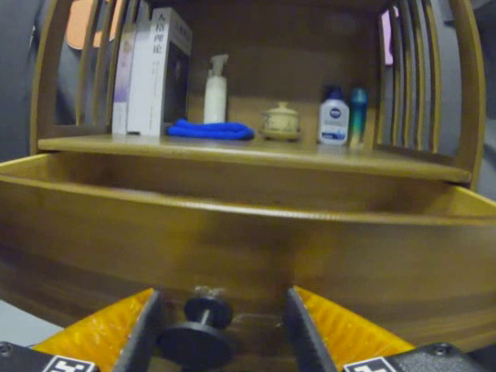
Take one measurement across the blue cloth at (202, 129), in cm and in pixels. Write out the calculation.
True span ≈ 14.2 cm
Endpoints: (169, 128), (253, 132)
Apparent span = √((253 - 169)² + (132 - 128)²) = 84 px
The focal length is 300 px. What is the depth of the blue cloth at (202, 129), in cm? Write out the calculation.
Depth = focal length · true span / apparent span = 300 · 14.2 / 84 = 50.7 cm
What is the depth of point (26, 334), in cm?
70.9
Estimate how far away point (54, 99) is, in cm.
34.3
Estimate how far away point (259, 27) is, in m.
0.575
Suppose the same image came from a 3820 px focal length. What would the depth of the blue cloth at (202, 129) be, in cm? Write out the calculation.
Depth = focal length · true span / apparent span = 3820 · 14.2 / 84 = 645.8 cm
